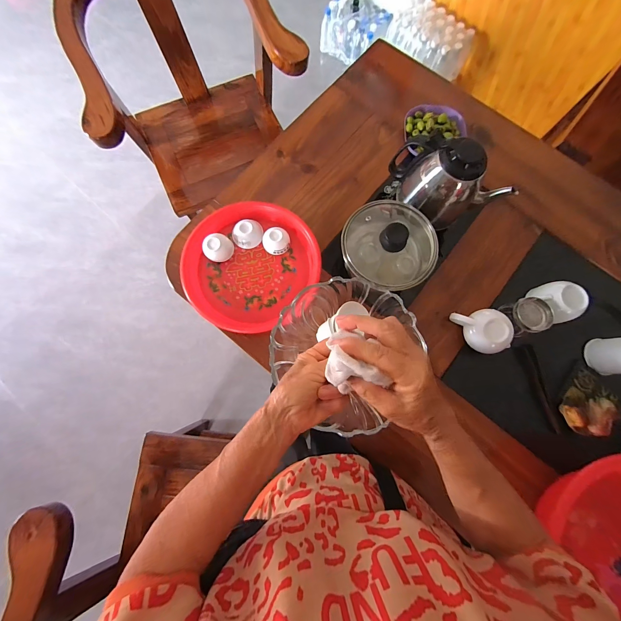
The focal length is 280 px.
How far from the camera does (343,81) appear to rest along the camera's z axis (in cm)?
65.5

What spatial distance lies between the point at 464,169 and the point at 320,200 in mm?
265

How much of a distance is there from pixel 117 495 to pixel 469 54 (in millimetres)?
2356

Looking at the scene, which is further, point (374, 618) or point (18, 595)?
point (18, 595)

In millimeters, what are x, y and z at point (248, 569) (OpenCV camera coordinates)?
(-57, 242, 262)

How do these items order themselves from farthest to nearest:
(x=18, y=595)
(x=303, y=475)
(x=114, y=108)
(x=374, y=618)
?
(x=114, y=108) → (x=18, y=595) → (x=303, y=475) → (x=374, y=618)

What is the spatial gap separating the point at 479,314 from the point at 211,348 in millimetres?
1063

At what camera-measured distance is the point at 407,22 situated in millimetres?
1176

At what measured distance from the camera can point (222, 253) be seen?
0.534 meters

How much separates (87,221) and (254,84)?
3.386 feet

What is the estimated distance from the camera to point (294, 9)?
162.7 centimetres

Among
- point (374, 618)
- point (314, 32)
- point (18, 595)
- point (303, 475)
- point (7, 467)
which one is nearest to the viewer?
point (374, 618)

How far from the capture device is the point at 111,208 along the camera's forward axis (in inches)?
54.53

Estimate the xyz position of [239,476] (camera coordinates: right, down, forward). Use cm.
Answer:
(-7.1, 16.5, 27.9)

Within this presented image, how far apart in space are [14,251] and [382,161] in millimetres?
1755

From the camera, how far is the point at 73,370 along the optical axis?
121.2 centimetres

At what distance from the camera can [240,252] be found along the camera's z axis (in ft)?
1.844

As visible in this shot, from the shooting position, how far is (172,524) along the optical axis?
261mm

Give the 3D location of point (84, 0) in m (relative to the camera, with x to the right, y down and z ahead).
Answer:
(-0.596, -0.817, 0.741)

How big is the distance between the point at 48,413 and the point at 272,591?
145.6 centimetres

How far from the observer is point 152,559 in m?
0.251

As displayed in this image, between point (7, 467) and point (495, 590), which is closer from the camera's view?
point (495, 590)

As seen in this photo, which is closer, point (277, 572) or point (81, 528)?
point (277, 572)
